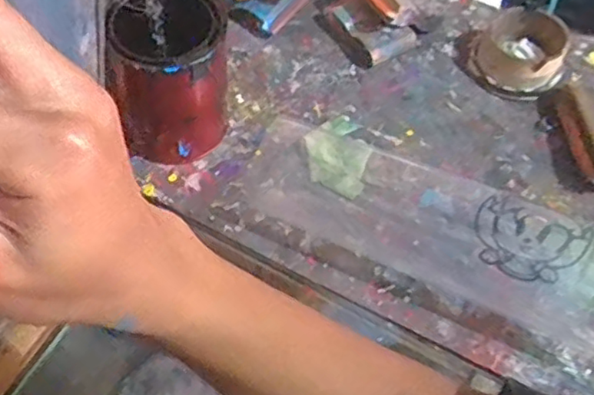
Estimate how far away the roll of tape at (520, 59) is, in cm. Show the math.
Endpoints: (456, 48), (570, 48)
Physical size ≈ 12.3 cm
Size in the image = 570 - 456 = 114 px
Focal length ≈ 620 px
Distance = focal length × physical size / size in the image = 620 × 12.3 / 114 = 66.9 cm
